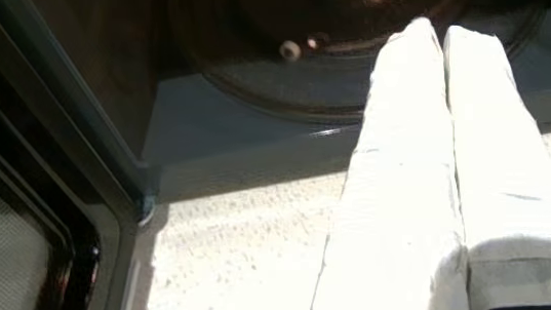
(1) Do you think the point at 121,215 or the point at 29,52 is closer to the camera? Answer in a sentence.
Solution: The closer one is the point at 29,52.
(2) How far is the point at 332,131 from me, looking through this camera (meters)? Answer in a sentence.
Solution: That's 0.428m.
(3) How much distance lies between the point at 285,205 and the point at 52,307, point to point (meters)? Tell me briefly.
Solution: About 0.149m.
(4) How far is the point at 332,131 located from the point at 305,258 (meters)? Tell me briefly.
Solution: 0.081m or so.
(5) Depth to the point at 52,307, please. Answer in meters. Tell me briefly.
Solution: Estimated at 0.391m.
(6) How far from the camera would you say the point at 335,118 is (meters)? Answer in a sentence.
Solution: That's 0.430m.
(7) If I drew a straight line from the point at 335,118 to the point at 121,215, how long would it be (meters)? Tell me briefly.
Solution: About 0.147m, straight-line.
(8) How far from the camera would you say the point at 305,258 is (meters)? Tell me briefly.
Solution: Roughly 0.430m.
